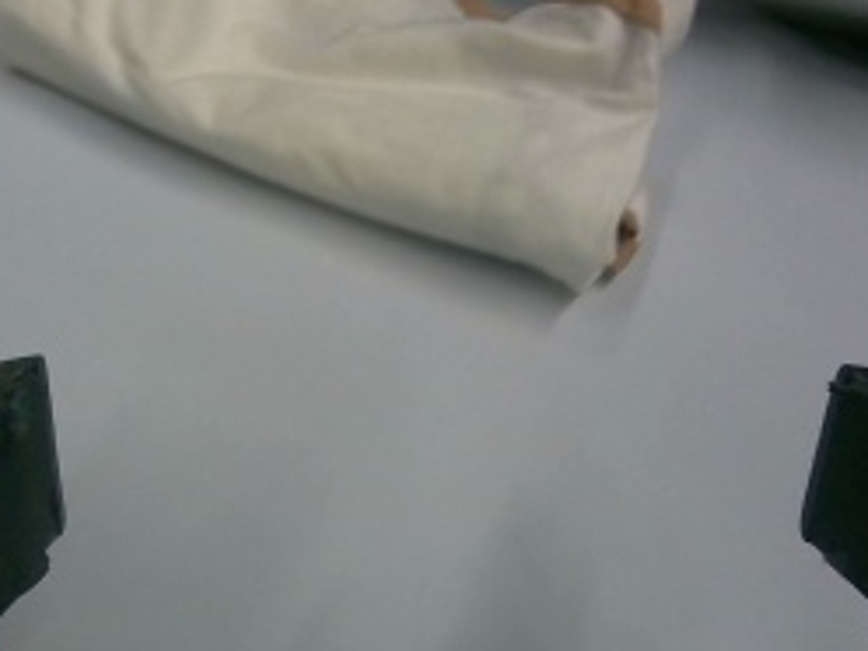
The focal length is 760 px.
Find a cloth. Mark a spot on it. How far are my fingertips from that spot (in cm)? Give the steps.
Where the fingertips would meet: at (425, 411), depth: about 11.4 cm
Cloth: at (292, 54), depth: about 25.8 cm
Ahead = object depth - fingertip depth = 25.8 - 11.4 = 14.4 cm
Right of the fingertips: about -3.3 cm
Down from the fingertips: about -11.2 cm
Straight-line distance = sqrt(ahead^2 + right^2 + down^2) = sqrt(14.4^2 + (-3.3)^2 + (-11.2)^2) = 18.5 cm
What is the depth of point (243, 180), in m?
0.232
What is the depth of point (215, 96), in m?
0.236
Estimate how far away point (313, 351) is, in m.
0.189
